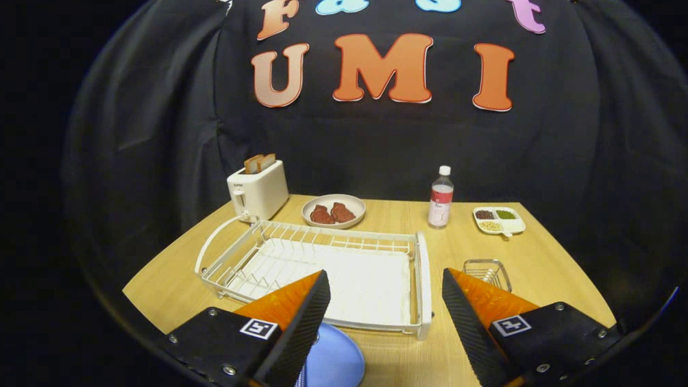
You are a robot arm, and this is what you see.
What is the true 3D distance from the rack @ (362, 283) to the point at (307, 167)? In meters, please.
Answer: around 0.622 meters
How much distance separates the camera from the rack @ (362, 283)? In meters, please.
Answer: around 0.405 meters
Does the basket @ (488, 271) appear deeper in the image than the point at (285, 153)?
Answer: no
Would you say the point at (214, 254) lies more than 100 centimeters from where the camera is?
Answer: no
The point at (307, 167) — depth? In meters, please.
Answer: around 0.905 meters
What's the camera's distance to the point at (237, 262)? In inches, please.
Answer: around 18.7 inches
